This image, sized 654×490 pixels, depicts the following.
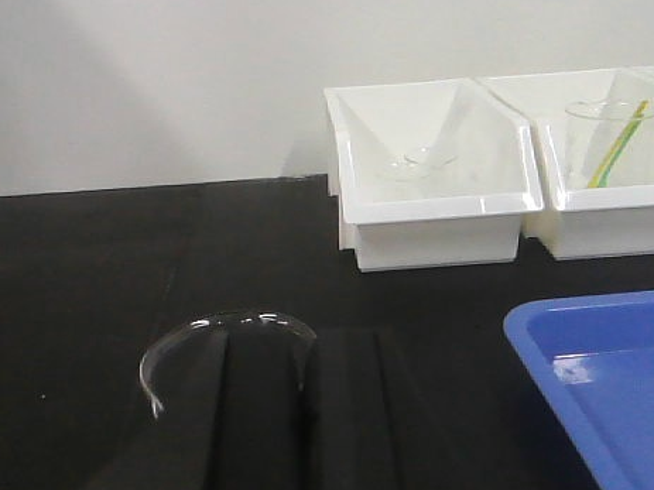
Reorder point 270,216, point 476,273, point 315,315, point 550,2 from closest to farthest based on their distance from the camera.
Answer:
point 315,315
point 476,273
point 270,216
point 550,2

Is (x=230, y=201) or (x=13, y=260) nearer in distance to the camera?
(x=13, y=260)

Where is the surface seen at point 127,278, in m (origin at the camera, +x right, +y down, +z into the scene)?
(-0.169, 0.029, 0.585)

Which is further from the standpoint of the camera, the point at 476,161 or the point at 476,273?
the point at 476,161

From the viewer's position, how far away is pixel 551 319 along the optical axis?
0.444m

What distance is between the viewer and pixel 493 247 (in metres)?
0.569

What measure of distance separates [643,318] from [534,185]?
13.4 centimetres

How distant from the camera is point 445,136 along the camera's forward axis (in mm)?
725

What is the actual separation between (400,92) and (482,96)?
3.88 inches

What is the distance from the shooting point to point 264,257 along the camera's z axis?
610 mm

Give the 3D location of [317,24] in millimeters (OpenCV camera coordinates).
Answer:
(-11, -238, 744)

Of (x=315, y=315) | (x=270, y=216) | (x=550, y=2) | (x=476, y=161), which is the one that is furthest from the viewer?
(x=550, y=2)

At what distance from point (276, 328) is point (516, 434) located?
17.7 cm

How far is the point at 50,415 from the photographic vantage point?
0.424 m

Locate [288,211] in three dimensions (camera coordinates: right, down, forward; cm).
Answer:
(-4.0, -3.4, 70.7)

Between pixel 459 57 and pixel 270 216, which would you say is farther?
pixel 459 57

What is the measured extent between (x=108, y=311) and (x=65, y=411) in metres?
0.122

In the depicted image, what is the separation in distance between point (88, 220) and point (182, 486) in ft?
2.233

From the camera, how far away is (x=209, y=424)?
0.288ft

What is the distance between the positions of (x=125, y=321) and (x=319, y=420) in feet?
1.508

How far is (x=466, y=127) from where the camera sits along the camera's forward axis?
2.245 ft

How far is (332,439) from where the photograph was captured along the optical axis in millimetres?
86

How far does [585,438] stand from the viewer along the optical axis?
1.106 ft
